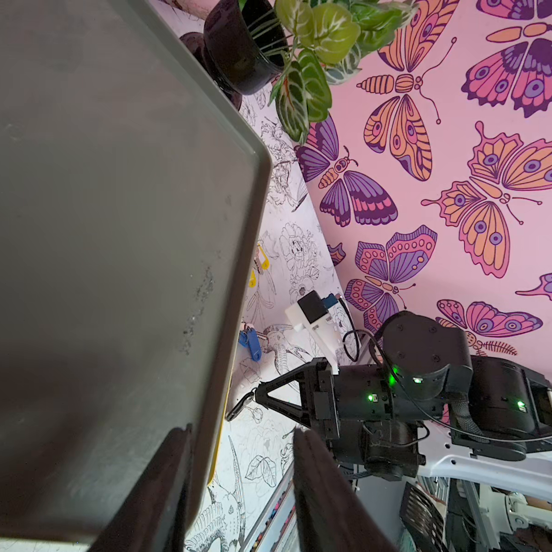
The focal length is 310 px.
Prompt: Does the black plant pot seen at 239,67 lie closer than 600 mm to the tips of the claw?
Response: Yes

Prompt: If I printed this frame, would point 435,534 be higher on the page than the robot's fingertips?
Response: No

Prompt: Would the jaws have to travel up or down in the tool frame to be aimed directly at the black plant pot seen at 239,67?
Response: Up

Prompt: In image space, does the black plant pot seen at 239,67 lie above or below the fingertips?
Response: Above

